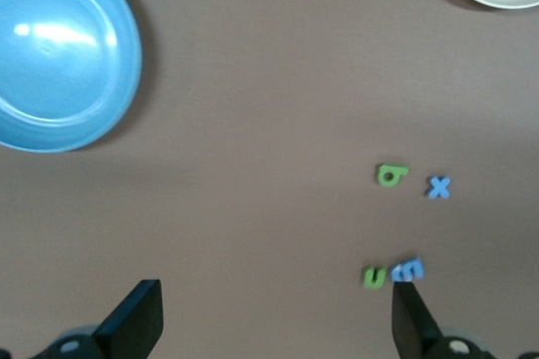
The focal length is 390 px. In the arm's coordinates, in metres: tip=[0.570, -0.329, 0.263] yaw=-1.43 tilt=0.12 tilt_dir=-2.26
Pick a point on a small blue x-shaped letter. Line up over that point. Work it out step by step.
Small blue x-shaped letter: pixel (438, 183)
Spot straight below the gripper: (272, 169)
Gap right in the image ≈ 0.186 m
Gap up in the image ≈ -0.021 m
Image right, in the arm's axes = (cos(yaw), sin(yaw)) = (cos(-1.43), sin(-1.43)) = (0.140, -0.990)
Image up, in the arm's axes = (-sin(yaw), cos(yaw)) = (0.990, 0.140)
Move = gap right · image right + gap up · image up = 0.186 · (0.140, -0.990) + (-0.021) · (0.990, 0.140) = (0.005, -0.187) m
New position = tip + move = (0.570, -0.329) + (0.005, -0.187) = (0.575, -0.516) m
Length of the move = √(0.005² + (-0.187)²) = 0.187 m
Lined up before moving (within 0.02 m)? 0.187 ≥ 0.02, so no
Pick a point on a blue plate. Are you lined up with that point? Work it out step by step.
Blue plate: pixel (59, 45)
Spot straight below the gripper: (272, 169)
Gap right in the image ≈ -0.207 m
Gap up in the image ≈ 0.134 m
Image right, in the arm's axes = (cos(yaw), sin(yaw)) = (cos(-1.43), sin(-1.43)) = (0.140, -0.990)
Image up, in the arm's axes = (-sin(yaw), cos(yaw)) = (0.990, 0.140)
Move = gap right · image right + gap up · image up = -0.207 · (0.140, -0.990) + 0.134 · (0.990, 0.140) = (0.104, 0.224) m
New position = tip + move = (0.570, -0.329) + (0.104, 0.224) = (0.674, -0.105) m
Length of the move = √(0.104² + 0.224²) = 0.247 m
Lined up (within 0.02 m)? 0.247 ≥ 0.02, so no
